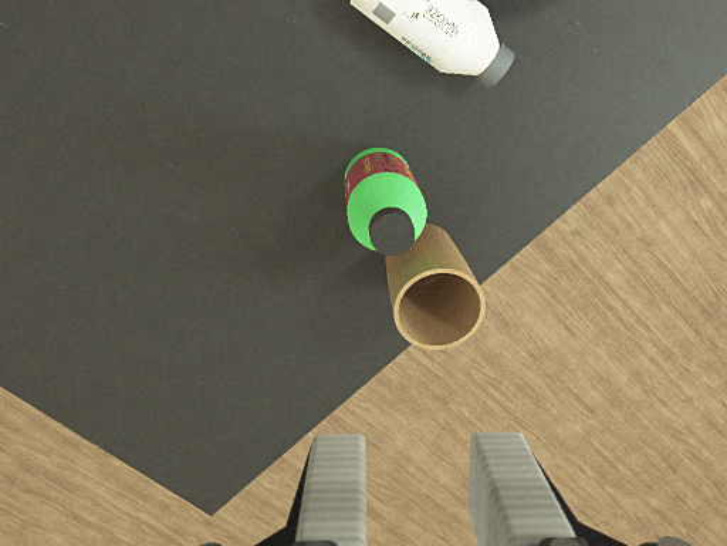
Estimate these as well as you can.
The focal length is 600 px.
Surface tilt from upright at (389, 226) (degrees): 90
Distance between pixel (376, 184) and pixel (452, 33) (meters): 0.113
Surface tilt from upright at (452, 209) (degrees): 90
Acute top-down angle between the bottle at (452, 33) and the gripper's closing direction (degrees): 36
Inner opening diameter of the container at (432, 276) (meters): 0.061
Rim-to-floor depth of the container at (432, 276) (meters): 0.096
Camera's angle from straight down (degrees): 26
